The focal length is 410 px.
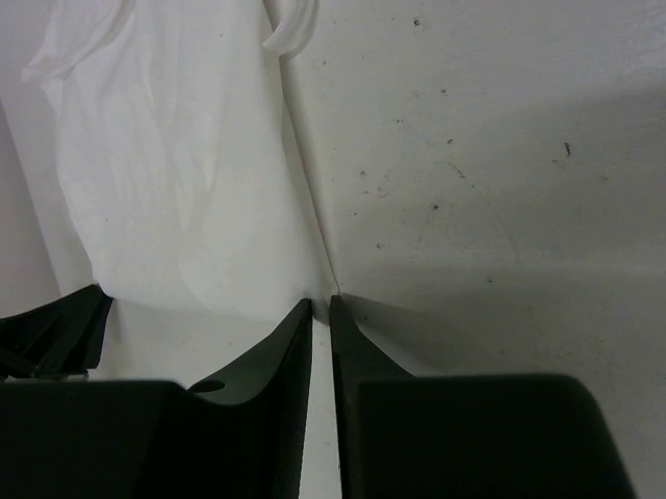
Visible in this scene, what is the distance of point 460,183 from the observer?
0.104 meters

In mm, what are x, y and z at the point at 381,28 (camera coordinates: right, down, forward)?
(13, -60, 109)

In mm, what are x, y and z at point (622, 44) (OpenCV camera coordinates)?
(52, -38, 74)

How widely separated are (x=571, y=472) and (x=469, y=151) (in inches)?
3.28

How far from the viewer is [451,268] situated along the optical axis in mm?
112

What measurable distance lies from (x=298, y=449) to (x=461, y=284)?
0.195 feet

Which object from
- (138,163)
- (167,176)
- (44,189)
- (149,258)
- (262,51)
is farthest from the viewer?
(44,189)

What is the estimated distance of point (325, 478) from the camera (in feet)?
0.619

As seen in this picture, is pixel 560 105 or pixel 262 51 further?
pixel 262 51

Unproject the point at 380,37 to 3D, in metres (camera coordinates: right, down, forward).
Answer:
(0.012, -0.058, 0.110)

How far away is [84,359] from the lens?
0.377 metres

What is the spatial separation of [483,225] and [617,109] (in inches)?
1.44

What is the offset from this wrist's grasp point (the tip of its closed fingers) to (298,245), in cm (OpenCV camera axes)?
(-0.9, -2.2, 0.3)

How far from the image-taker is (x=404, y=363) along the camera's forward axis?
13.4 cm

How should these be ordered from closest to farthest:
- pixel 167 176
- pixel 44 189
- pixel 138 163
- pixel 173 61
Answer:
pixel 173 61
pixel 167 176
pixel 138 163
pixel 44 189

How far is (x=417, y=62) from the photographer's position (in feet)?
0.340

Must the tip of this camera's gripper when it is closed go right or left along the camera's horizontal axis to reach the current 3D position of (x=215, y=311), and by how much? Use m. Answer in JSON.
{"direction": "left", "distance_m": 0.060}

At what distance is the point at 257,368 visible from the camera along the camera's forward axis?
8.5 centimetres

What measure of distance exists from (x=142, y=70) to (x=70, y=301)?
9.54 inches

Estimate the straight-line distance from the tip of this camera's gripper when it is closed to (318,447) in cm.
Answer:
8.0

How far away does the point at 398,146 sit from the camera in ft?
0.376

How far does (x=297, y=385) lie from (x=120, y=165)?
0.247m

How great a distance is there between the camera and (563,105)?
0.083 m

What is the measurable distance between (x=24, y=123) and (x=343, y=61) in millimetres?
554

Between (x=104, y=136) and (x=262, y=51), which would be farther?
(x=104, y=136)

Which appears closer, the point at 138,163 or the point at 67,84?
the point at 138,163

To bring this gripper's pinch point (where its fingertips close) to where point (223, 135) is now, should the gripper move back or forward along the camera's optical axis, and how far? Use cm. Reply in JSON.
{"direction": "forward", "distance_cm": 2.3}
